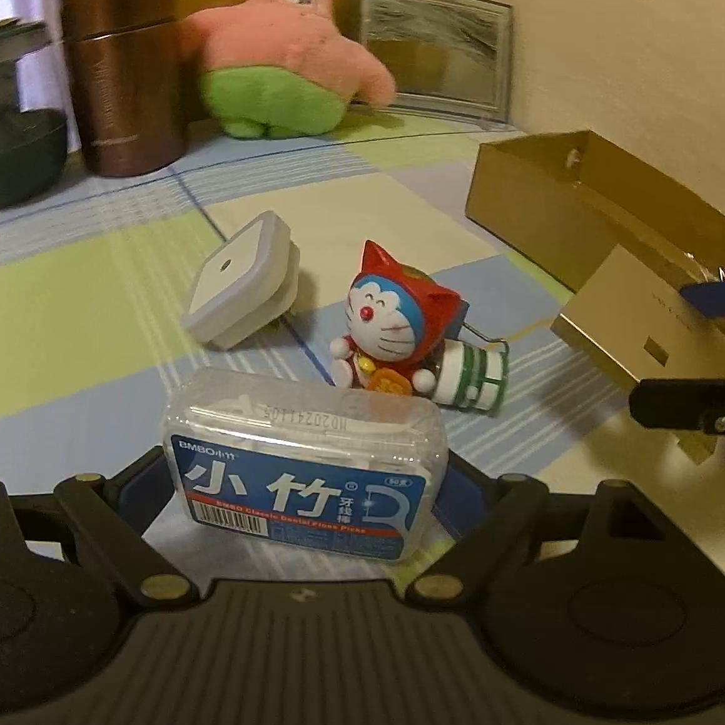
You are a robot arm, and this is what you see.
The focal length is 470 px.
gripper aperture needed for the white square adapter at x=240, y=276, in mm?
70 mm
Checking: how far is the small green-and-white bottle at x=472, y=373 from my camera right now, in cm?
20.2 cm
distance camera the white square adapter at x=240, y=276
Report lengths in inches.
8.4 in
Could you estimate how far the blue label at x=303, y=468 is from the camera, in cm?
12.3 cm
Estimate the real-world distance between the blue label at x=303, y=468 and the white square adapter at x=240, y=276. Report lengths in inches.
4.5 in
